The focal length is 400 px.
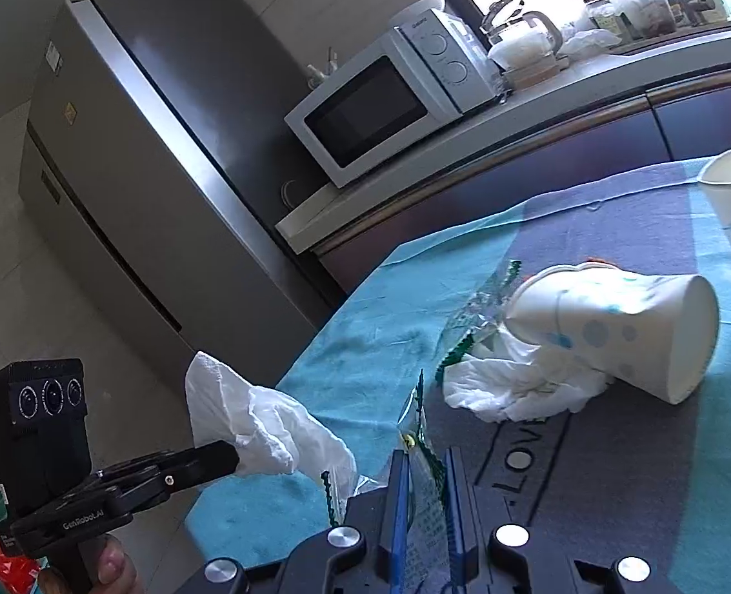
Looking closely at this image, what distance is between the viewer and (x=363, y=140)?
0.92m

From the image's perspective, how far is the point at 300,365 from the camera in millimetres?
448

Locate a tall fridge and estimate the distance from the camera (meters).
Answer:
[141, 163], 0.811 meters

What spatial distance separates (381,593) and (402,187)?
0.71 meters

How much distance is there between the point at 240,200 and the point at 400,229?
0.38 metres

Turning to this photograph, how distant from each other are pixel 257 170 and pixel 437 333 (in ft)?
2.52

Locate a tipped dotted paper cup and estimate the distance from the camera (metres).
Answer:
[620,324], 0.125 metres

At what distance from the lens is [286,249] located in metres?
0.91

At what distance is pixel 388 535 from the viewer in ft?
0.25

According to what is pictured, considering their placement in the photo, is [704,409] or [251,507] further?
[251,507]

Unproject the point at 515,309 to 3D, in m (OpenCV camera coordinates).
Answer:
(0.067, 0.004, 0.169)

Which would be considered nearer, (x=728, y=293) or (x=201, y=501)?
(x=728, y=293)

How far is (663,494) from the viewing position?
103 mm

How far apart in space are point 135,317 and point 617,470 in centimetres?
147.0

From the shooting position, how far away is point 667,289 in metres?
0.12

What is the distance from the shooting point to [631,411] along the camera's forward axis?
142 millimetres

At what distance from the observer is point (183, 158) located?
773 millimetres

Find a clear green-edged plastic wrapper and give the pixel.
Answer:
(419, 434)

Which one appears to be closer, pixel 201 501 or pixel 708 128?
pixel 201 501

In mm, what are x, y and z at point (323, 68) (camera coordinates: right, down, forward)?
(-148, -696, 1054)
